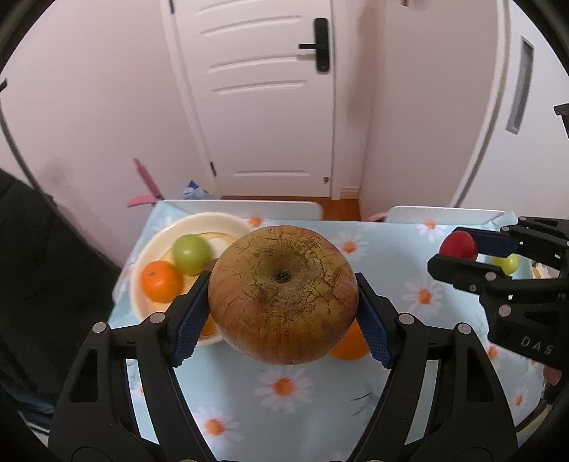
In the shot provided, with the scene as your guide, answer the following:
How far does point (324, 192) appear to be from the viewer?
4.621ft

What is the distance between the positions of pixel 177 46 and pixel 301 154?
93.4 centimetres

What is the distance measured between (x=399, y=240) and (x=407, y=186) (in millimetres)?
401

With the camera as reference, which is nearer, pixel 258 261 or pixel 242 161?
pixel 258 261

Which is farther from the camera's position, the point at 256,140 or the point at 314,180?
the point at 314,180

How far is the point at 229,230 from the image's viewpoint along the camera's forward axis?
12.46 inches

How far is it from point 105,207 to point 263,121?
0.867 meters

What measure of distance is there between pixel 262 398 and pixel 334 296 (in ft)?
0.626

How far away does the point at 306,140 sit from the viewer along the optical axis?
45.03 inches

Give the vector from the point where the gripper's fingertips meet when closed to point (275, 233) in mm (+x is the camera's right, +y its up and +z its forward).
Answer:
(-4, 27, -27)

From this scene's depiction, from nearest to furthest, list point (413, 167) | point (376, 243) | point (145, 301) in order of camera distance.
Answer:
point (145, 301) < point (376, 243) < point (413, 167)

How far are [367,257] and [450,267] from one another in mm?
176

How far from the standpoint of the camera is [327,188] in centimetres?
138.3

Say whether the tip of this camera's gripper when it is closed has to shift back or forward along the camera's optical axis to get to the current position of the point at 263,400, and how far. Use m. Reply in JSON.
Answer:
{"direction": "forward", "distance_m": 0.040}

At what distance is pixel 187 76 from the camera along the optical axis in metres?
0.894

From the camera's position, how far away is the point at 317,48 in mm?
748

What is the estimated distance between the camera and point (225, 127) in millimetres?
1126

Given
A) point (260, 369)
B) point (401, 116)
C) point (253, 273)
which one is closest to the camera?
point (253, 273)

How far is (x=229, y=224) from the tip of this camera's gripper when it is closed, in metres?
0.200

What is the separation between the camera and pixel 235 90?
0.961 meters

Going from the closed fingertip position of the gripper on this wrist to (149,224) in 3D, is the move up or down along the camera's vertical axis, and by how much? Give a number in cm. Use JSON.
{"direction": "up", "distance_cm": 2.4}

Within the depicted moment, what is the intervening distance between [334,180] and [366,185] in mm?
214

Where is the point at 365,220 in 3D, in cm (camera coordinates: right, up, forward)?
(47.5, -1.8, 120.2)

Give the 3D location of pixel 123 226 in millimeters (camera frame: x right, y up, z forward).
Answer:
(-634, -36, 700)

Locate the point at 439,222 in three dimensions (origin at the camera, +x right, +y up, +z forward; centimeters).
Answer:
(26.0, -0.9, 29.7)

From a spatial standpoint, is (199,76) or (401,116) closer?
(401,116)

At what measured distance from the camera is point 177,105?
96.1 cm
